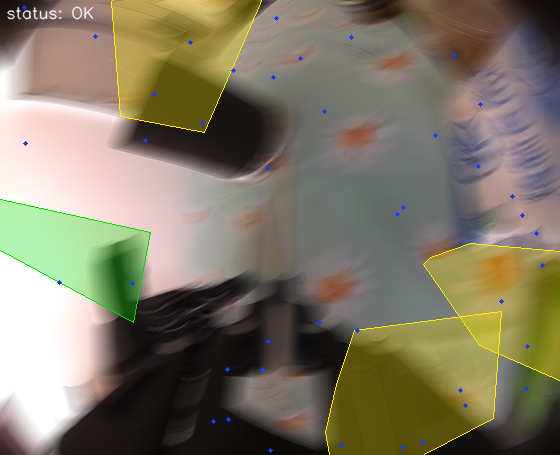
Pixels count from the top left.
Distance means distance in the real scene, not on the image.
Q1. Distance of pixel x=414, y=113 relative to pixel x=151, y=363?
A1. About 22 cm.

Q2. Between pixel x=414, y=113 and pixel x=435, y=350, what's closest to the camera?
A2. Pixel x=435, y=350.

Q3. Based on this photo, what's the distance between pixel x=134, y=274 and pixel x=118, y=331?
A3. About 5 cm.

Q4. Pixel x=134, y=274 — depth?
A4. About 13 cm.

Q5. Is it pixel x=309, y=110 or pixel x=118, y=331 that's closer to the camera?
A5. Pixel x=118, y=331.

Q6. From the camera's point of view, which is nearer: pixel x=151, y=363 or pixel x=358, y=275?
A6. Pixel x=151, y=363.

